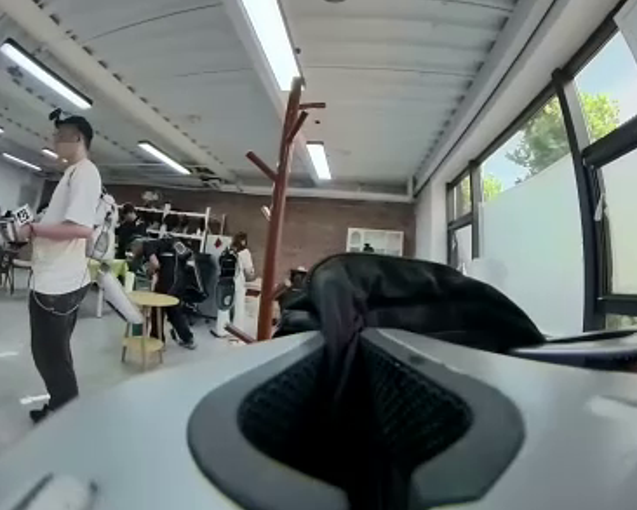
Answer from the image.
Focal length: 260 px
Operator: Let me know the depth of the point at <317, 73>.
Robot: 208 cm
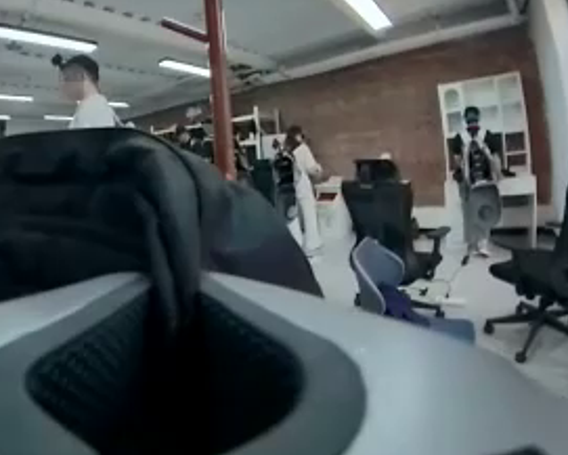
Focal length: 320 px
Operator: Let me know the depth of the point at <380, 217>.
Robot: 216 cm
